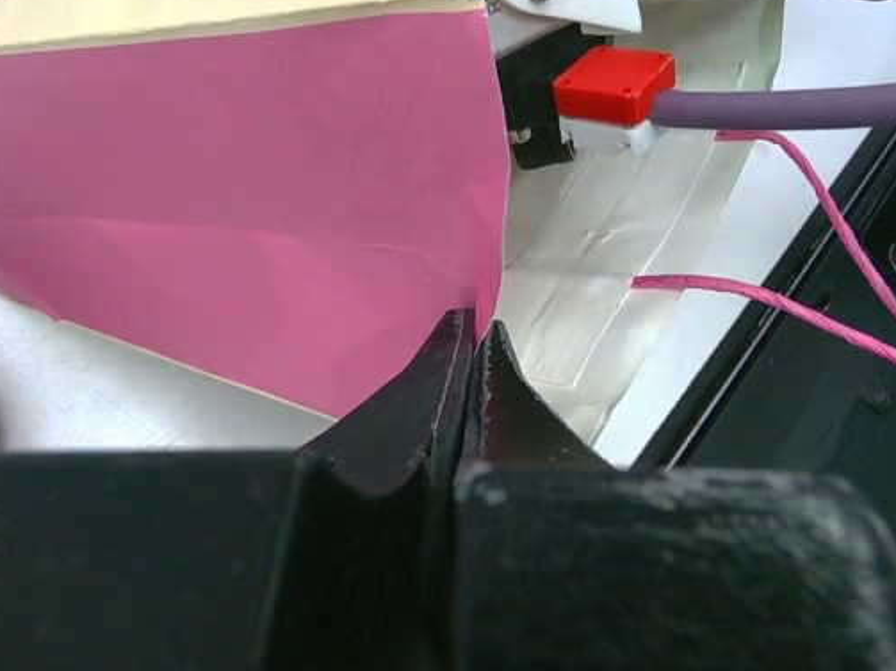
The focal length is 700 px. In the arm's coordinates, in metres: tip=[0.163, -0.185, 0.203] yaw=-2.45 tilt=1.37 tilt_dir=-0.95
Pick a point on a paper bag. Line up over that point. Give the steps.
Paper bag: pixel (219, 132)
Where the gripper would land: (475, 332)
Error right in the image ≈ -0.058 m
Error up in the image ≈ 0.032 m
Image right, in the arm's axes = (cos(yaw), sin(yaw)) = (cos(-2.45), sin(-2.45)) = (-0.770, -0.638)
Image up, in the arm's axes = (-sin(yaw), cos(yaw)) = (0.638, -0.770)
Move = error right × image right + error up × image up = -0.058 × (-0.770, -0.638) + 0.032 × (0.638, -0.770) = (0.065, 0.012) m
New position = tip + move = (0.163, -0.185) + (0.065, 0.012) = (0.228, -0.173) m
Length of the move = √(0.065² + 0.012²) = 0.066 m
Already lined up (within 0.02 m)? 0.066 ≥ 0.02, so no
